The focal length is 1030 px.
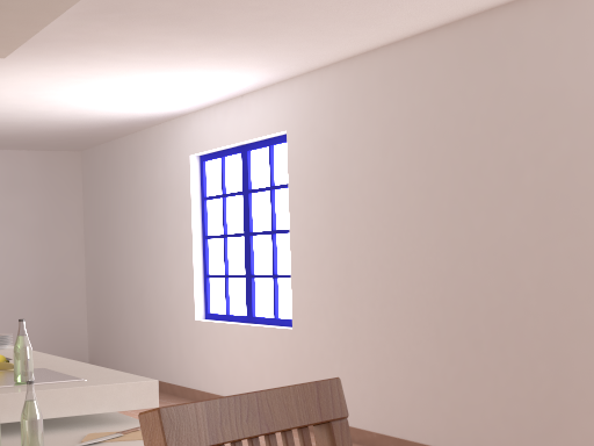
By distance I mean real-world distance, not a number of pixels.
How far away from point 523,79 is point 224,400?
4396mm

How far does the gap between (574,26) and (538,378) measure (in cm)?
173

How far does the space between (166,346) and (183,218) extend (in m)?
1.27

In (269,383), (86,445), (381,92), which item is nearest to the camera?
(86,445)

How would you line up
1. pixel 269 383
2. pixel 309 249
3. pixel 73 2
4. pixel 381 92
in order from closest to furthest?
pixel 73 2 → pixel 381 92 → pixel 309 249 → pixel 269 383

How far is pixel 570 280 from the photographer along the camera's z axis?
16.6 ft

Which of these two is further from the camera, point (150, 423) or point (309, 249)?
point (309, 249)

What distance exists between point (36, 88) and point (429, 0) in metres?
3.30

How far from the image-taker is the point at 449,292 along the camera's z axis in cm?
586

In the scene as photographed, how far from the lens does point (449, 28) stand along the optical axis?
19.2ft

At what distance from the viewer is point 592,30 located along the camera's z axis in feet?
16.2

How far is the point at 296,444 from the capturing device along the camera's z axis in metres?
6.70

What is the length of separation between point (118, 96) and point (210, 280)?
6.33 ft

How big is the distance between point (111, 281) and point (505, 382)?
612 centimetres

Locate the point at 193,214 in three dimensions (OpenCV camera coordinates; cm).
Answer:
(-91, -7, 895)

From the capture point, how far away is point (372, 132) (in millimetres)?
6521

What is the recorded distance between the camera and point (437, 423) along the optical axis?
596 centimetres

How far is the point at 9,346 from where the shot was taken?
17.7 feet

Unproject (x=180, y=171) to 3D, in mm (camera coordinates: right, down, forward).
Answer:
(-1037, -456, 9149)

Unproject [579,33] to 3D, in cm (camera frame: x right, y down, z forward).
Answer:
(133, -89, 502)

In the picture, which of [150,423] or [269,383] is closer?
[150,423]

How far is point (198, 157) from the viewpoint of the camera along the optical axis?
9003 millimetres

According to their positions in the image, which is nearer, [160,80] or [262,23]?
[262,23]
